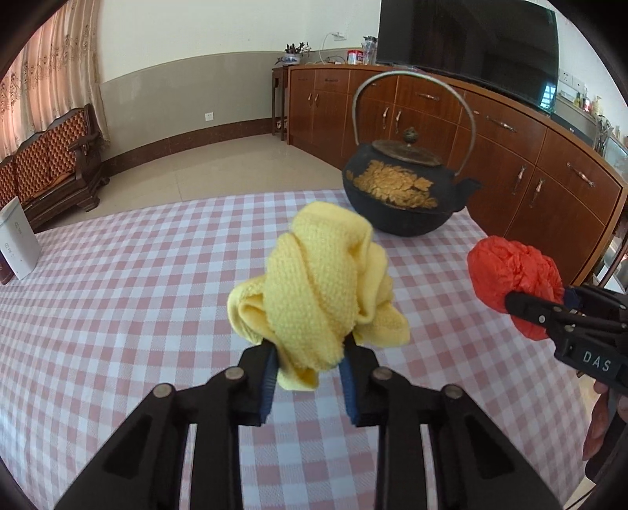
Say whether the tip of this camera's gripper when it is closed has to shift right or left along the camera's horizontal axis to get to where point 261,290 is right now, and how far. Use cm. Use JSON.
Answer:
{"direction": "left", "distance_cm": 2.1}

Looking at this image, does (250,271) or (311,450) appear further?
(250,271)

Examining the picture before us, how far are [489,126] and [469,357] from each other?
0.979 meters

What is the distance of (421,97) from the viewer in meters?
0.823

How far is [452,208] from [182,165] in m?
2.072

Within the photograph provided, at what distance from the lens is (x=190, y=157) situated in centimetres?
182.4

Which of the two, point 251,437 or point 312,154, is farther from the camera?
point 312,154

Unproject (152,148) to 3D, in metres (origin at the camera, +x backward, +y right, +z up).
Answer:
(-1.794, -1.522, 1.169)

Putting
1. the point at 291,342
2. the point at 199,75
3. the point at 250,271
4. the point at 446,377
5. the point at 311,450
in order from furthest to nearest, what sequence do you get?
the point at 199,75, the point at 250,271, the point at 446,377, the point at 311,450, the point at 291,342

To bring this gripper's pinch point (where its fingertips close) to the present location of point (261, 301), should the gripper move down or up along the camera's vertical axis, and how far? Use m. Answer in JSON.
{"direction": "up", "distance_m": 0.019}

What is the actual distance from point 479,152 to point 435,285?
2.972ft

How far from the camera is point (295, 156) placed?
1.788m

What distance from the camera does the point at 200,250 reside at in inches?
10.19

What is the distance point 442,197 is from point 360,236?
18.9cm

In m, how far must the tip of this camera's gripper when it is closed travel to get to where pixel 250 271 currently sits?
0.123

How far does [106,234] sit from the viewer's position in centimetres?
28.2

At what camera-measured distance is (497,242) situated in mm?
146

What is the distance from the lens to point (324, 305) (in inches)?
3.63

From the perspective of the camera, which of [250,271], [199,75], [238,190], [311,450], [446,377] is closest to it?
[311,450]

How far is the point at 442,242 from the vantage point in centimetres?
28.0

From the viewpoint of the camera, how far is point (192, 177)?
1500 mm

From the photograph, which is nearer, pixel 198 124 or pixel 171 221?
pixel 171 221

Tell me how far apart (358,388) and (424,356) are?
0.430ft

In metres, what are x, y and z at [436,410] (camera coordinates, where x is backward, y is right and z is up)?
(-0.060, 0.043, -0.047)

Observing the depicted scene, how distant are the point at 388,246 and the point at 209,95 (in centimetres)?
245.7

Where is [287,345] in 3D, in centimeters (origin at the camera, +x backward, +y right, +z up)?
(-9.2, -0.8, -3.1)

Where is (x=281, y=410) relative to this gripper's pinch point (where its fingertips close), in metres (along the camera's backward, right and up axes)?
(-0.013, -0.017, -0.063)
